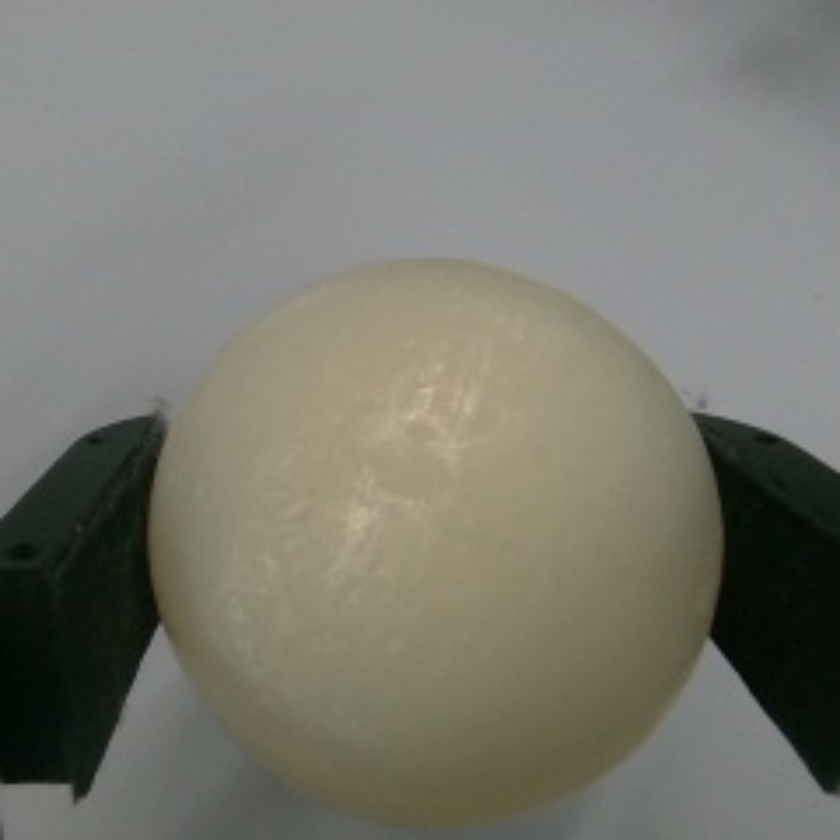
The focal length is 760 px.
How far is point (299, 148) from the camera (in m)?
0.196
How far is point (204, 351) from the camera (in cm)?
16.9
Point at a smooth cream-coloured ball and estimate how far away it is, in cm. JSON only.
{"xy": [435, 519], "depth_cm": 7.2}
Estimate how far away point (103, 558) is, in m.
0.074
